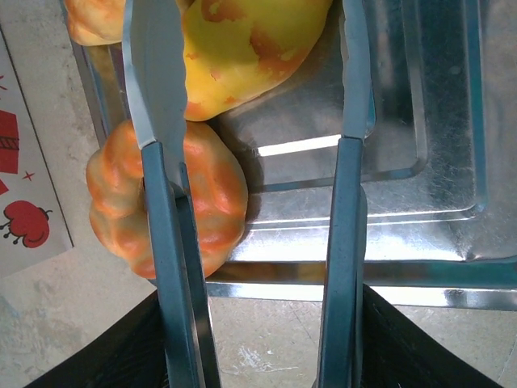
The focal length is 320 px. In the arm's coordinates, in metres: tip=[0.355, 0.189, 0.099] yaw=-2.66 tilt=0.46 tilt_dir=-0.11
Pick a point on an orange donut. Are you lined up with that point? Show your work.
Orange donut: at (122, 203)
Where the gripper would land: (325, 215)
Gap right in the picture ≈ -0.116 m
Gap up in the picture ≈ 0.004 m
Picture right, in the arm's axes = (cos(yaw), sin(yaw)) = (cos(-2.66), sin(-2.66)) = (-0.886, -0.463)
Picture up, in the arm's axes = (-sin(yaw), cos(yaw)) = (0.463, -0.886)
Move = gap right × picture right + gap up × picture up = -0.116 × (-0.886, -0.463) + 0.004 × (0.463, -0.886) = (0.105, 0.050) m
Target = tip + move = (0.355, 0.189) + (0.105, 0.050) = (0.460, 0.239) m
Length of the move = √(0.105² + 0.050²) = 0.116 m
Lined up (within 0.02 m)? 0.116 ≥ 0.02, so no
